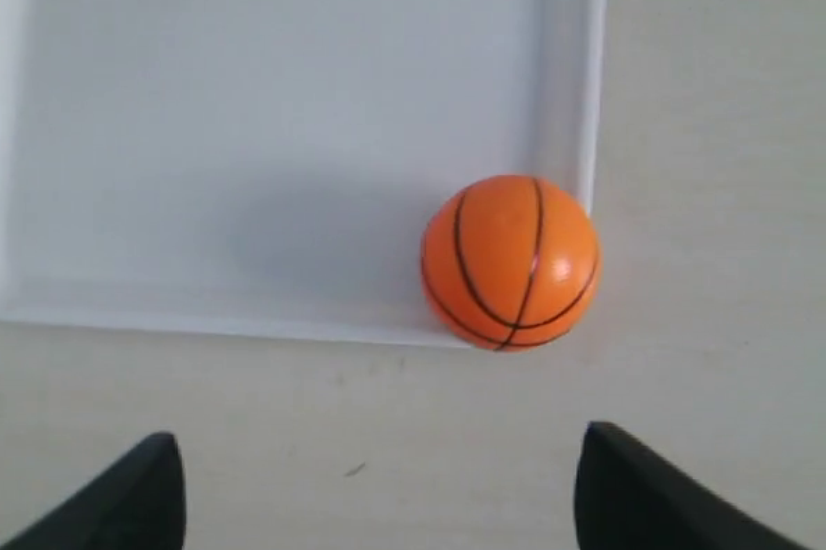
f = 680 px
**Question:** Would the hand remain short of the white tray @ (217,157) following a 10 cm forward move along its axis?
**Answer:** Yes

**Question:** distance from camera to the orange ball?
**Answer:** Roughly 20.8 cm from the viewpoint.

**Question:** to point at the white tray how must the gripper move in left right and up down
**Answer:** Just 6.8 cm left and 2.7 cm up.

